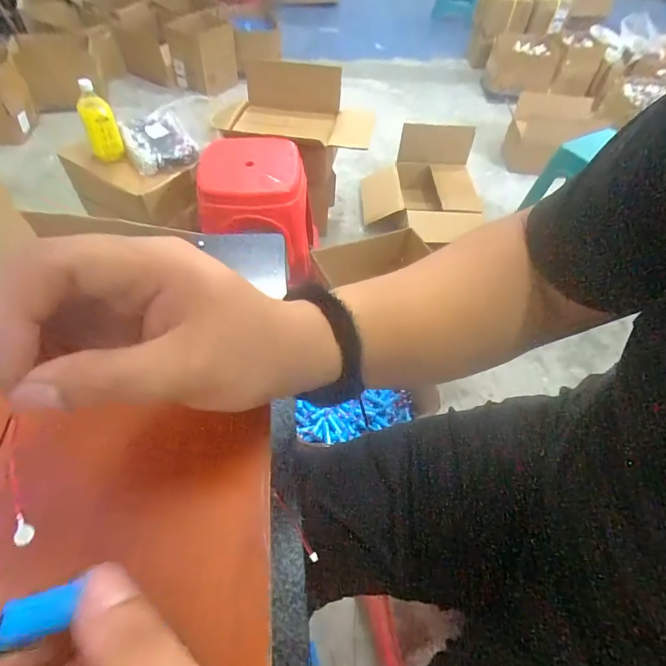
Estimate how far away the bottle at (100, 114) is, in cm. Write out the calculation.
Endpoints: (83, 77), (113, 162)
Actual size ~ 23.9 cm
Size in the image = sqrt((113 - 83)**2 + (162 - 77)**2) = 90 px
Focal length ~ 400 px
Depth = focal length * actual size / size in the image = 400 * 23.9 / 90 = 106.2 cm
